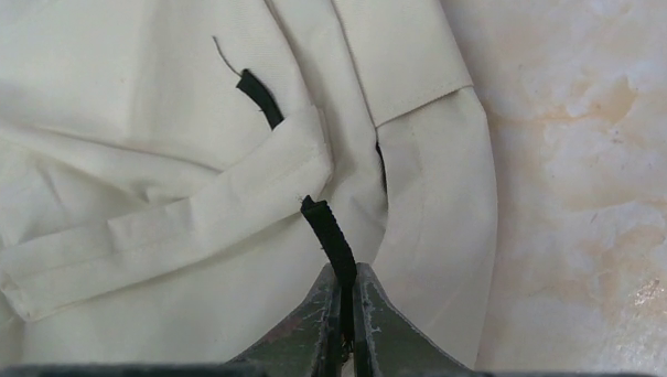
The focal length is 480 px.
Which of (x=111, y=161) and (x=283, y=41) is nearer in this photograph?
(x=283, y=41)

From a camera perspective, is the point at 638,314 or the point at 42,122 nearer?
the point at 638,314

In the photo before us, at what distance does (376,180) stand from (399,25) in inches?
2.84

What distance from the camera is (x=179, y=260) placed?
0.852 ft

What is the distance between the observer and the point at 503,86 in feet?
0.72

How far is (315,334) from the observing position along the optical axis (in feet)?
0.29

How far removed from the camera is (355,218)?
226 mm

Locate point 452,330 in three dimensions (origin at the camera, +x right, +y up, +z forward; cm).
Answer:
(5.3, -6.3, 20.5)

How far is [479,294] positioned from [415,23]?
0.13m

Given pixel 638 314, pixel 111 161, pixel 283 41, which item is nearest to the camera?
pixel 638 314

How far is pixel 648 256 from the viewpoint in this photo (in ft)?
0.63

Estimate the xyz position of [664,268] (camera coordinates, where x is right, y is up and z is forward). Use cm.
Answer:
(13.8, -3.3, 18.8)

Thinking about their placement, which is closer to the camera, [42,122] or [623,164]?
[623,164]

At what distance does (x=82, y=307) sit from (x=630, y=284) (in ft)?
0.96

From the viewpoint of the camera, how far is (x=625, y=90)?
19.9cm

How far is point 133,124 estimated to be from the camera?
0.915 ft

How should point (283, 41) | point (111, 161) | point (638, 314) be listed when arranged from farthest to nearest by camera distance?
point (111, 161)
point (283, 41)
point (638, 314)

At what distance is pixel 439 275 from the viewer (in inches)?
8.09

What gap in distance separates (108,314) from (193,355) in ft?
0.20

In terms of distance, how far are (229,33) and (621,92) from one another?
0.20 metres

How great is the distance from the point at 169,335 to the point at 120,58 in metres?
0.16

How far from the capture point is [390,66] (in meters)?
0.22

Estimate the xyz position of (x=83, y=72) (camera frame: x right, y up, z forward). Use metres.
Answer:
(-0.149, 0.069, 0.295)
